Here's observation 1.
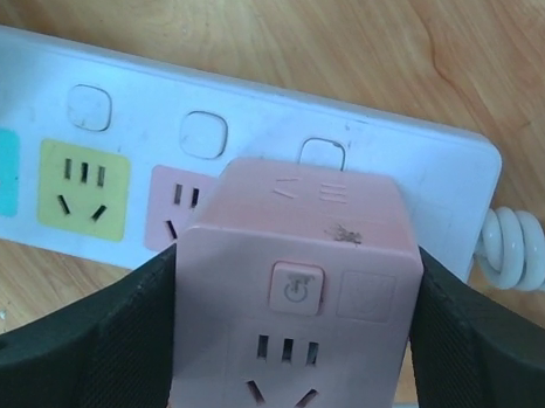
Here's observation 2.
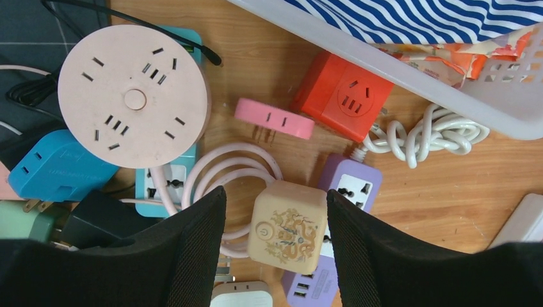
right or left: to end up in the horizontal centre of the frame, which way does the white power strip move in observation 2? Left.
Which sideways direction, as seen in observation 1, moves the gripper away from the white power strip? Right.
